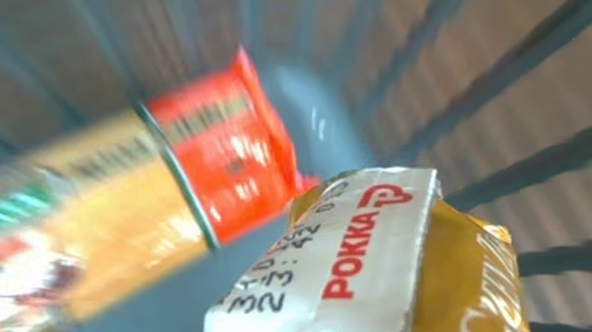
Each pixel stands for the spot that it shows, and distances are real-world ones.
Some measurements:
The distance of point x=227, y=258 from point x=84, y=158 is about 9.3 cm.
Along the camera's viewing axis, point x=153, y=18 is 25.0 cm out.
In camera coordinates, point x=466, y=40 has a depth of 19.3 cm.
